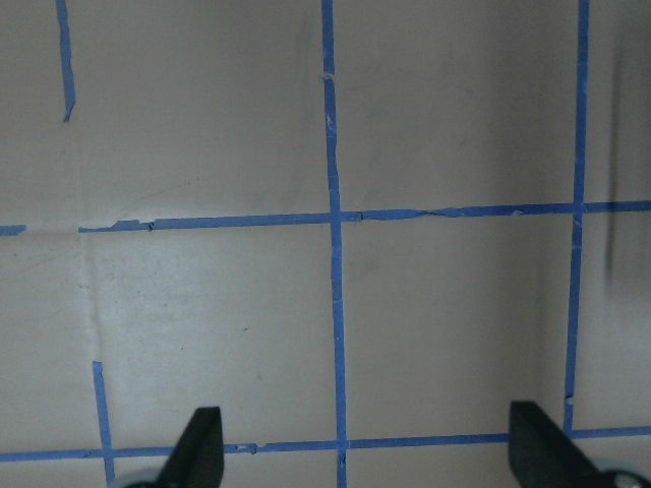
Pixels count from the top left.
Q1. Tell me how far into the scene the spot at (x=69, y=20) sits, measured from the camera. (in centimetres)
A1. 42.5 cm

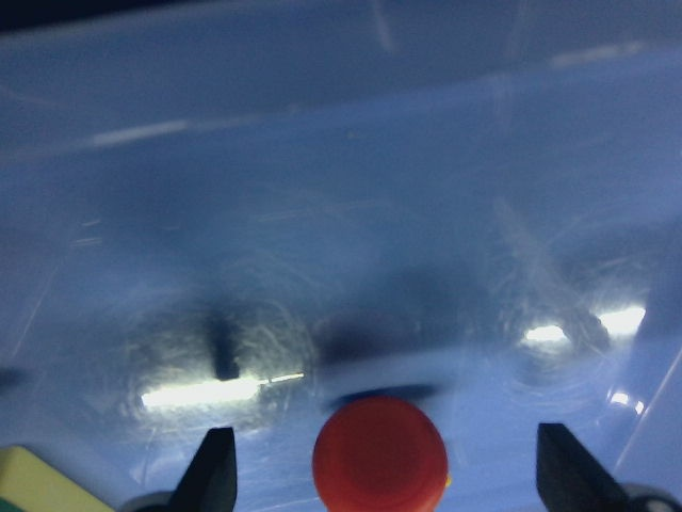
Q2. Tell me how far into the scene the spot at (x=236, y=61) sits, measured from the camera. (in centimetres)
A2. 8.2 cm

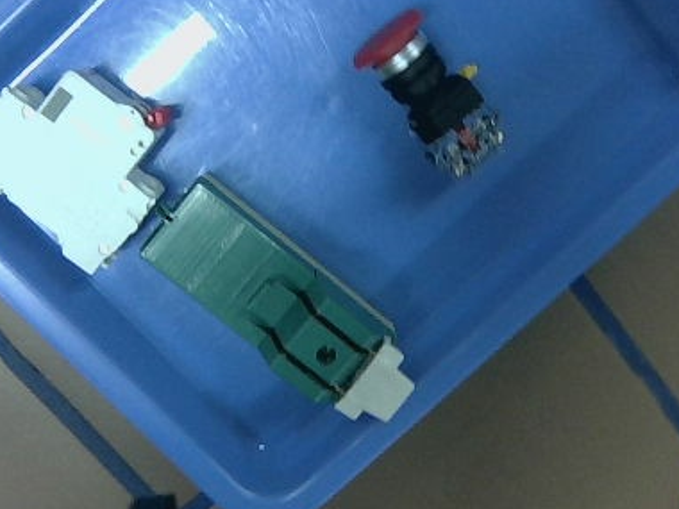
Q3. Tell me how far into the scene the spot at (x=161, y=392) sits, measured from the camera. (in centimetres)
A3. 34.2 cm

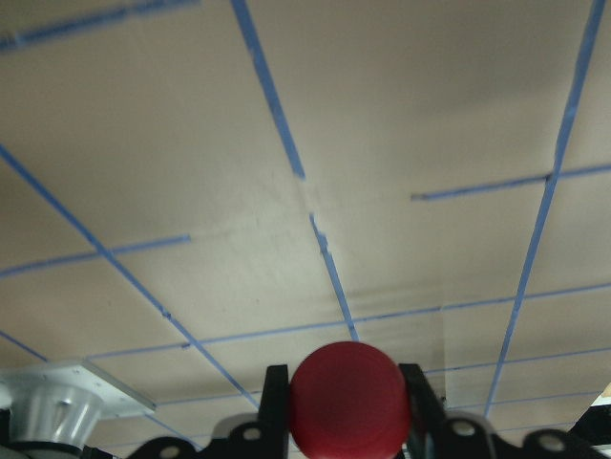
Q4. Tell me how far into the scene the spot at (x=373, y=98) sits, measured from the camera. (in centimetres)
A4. 36.0 cm

